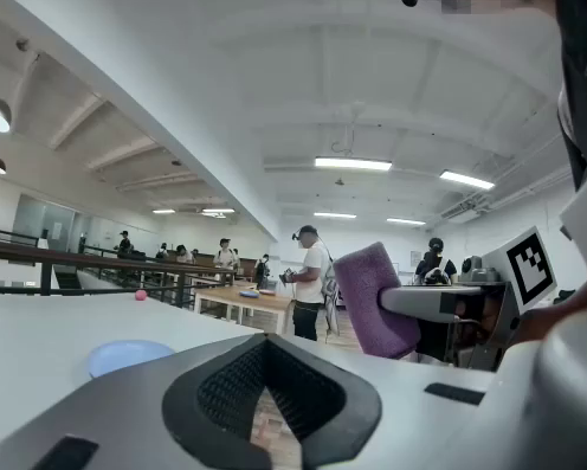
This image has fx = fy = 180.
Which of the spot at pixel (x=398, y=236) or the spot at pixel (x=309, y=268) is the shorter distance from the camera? It looks like the spot at pixel (x=309, y=268) is nearer.
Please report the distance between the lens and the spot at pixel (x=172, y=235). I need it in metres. Roughly 5.64 meters.
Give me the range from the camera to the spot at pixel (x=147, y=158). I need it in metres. Roughly 3.57 meters from the viewpoint.
